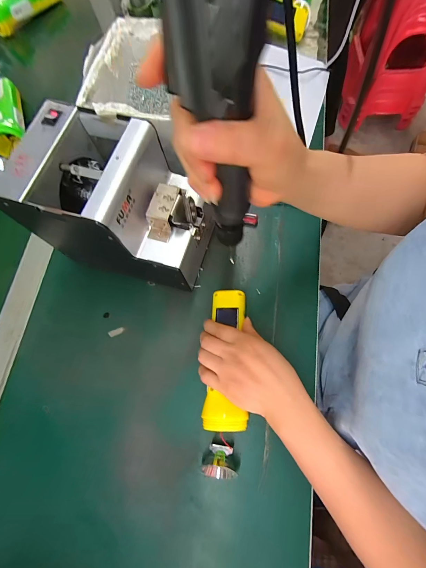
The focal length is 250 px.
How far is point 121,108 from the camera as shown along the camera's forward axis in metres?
0.364

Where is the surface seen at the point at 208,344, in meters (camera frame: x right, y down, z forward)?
(-0.004, 0.071, 0.280)

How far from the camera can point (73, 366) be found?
33.0 cm

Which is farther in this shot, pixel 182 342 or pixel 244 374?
pixel 182 342

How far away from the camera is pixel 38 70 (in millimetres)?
684

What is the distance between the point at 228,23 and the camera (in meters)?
0.115

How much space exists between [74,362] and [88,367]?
0.019 meters

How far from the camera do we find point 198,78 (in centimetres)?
13.7

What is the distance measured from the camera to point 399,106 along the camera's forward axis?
128.4 centimetres

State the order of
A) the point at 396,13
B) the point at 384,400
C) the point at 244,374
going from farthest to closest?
the point at 396,13 > the point at 244,374 > the point at 384,400

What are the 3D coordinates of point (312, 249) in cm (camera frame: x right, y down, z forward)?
(15.0, -4.6, 37.1)

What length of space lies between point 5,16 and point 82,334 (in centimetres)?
68.6

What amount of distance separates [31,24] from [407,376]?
0.948 metres

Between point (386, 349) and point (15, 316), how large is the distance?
1.456 feet

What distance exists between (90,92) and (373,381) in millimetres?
480

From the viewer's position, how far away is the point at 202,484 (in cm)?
27.3

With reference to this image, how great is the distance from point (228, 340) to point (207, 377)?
1.84 inches

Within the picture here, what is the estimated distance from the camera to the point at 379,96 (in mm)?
1274

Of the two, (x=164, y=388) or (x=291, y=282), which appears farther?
(x=291, y=282)

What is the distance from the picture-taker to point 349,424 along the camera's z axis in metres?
0.212

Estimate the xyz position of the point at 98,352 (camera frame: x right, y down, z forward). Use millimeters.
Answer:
(-148, 95, 341)

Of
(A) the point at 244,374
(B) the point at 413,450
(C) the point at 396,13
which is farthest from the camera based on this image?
(C) the point at 396,13

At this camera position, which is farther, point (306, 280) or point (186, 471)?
point (306, 280)
